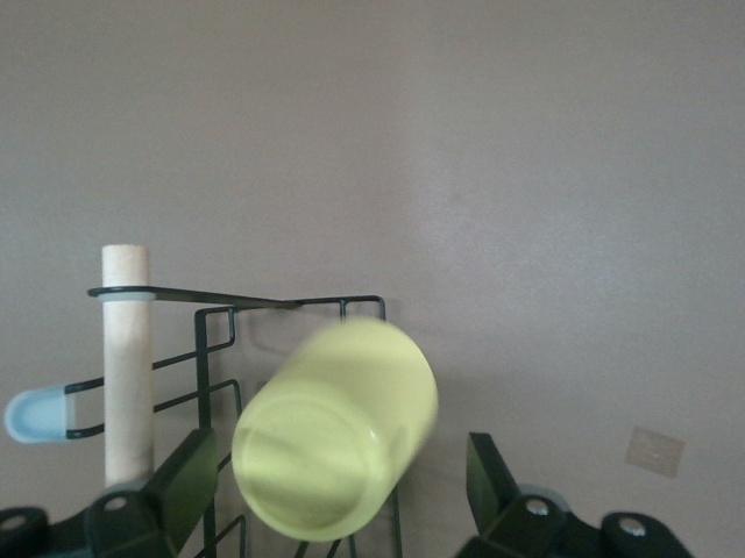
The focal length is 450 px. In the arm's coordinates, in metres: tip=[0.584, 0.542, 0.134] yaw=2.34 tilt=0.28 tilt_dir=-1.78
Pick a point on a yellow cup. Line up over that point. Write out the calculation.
Yellow cup: at (330, 435)
Going straight down, the gripper lands at: (345, 444)
Error right in the image ≈ 0.005 m (measured parallel to the ground, though from here the point appears left of the landing spot)
Error up in the image ≈ 0.012 m
Image right, in the arm's axes = (cos(yaw), sin(yaw)) = (cos(2.34), sin(2.34)) = (-0.696, 0.718)
Image up, in the arm's axes = (-sin(yaw), cos(yaw)) = (-0.718, -0.696)
Move = error right × image right + error up × image up = 0.005 × (-0.696, 0.718) + 0.012 × (-0.718, -0.696) = (-0.012, -0.005) m
Goal = tip + move = (0.584, 0.542) + (-0.012, -0.005) = (0.572, 0.537) m
Distance to move = √((-0.012)² + (-0.005)²) = 0.013 m
Lined up before the move (within 0.02 m)? 0.013 < 0.02, so yes
